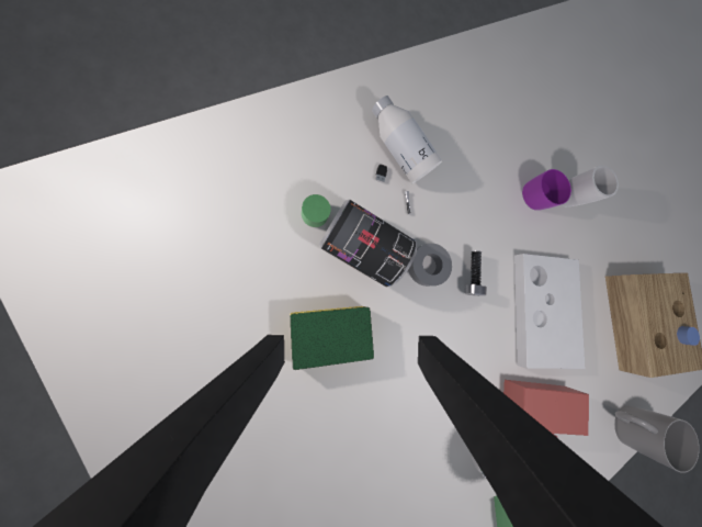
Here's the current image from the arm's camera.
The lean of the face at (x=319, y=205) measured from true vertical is 90°.
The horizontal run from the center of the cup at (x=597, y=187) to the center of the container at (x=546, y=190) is 6.4 cm.
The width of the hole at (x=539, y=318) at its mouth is 2.8 cm.
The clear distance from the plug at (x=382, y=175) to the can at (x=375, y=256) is 7.1 cm.
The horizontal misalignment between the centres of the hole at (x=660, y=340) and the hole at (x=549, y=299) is 20.0 cm.
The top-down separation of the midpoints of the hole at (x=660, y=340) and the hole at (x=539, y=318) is 21.4 cm.
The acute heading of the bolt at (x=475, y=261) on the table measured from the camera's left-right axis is 85°.
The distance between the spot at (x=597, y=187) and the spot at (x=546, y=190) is 7.5 cm.
